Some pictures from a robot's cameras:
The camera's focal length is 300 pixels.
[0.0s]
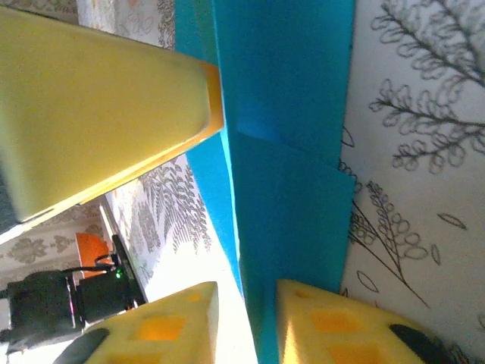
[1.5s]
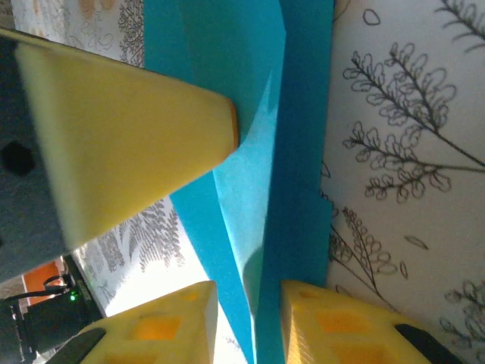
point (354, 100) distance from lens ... 7 cm
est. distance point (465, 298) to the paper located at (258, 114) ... 7 cm
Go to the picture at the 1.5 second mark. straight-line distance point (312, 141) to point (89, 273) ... 38 cm
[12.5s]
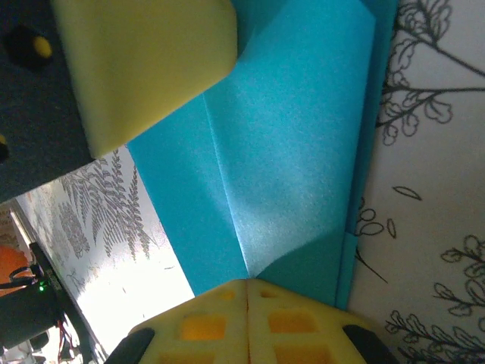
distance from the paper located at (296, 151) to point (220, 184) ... 3 cm
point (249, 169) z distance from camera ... 8 cm
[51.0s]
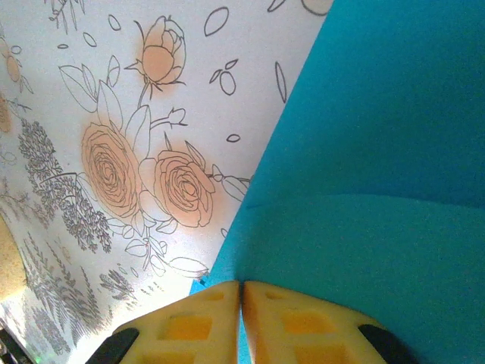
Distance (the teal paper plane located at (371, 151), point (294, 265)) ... 3 cm
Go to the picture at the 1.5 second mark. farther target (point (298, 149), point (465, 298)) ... point (298, 149)
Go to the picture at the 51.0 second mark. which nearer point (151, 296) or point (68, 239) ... point (151, 296)
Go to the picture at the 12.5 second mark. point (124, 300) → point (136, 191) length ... 10 cm
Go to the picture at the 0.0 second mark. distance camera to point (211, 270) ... 16 cm
